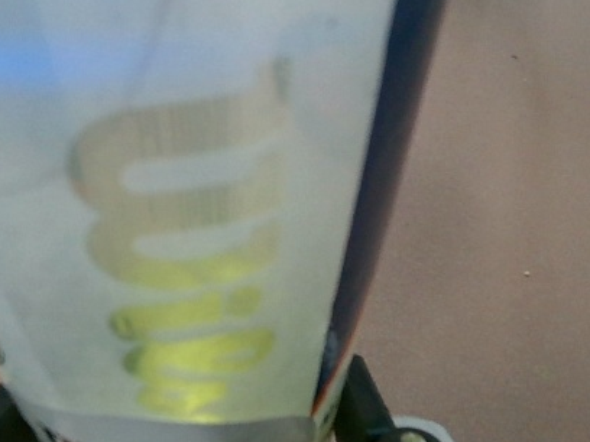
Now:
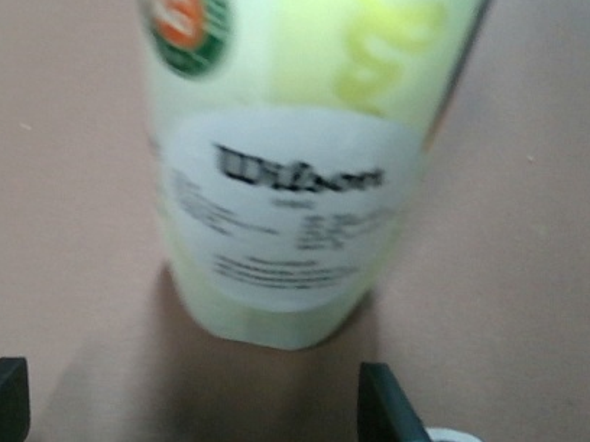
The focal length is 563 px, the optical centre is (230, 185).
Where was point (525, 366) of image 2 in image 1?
out of view
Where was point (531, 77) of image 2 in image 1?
[525, 165]
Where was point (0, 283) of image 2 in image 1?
out of view
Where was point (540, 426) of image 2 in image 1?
out of view
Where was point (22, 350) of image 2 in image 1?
out of view
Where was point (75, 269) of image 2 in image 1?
out of view
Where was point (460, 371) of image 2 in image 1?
out of view
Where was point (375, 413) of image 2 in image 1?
on the gripper
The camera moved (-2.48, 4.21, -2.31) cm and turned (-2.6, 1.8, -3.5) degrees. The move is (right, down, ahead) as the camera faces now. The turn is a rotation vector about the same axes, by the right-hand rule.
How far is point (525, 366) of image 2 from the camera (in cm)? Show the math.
Same point in image 1: out of view, so can't triangulate
Depth by eye ≈ 17.6 cm
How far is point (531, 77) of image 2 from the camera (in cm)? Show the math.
Same point in image 1: (525, 165)
Lens distortion: small
With the camera's turn undone = (525, 165) rotated by (2.6, -1.8, 3.5) degrees = (505, 157)
Shift in y = 157 − 77 = 80 px
Pixels from centre = 157 − 185 = -28 px
Depth = (focal length × move down − pixels from centre × move ahead) / shift = (563 × 4.21 − (-28) × (-2.31)) / 80 = (2370.23 − 64.68) / 80 = 2305.55 / 80 = 28.8 cm
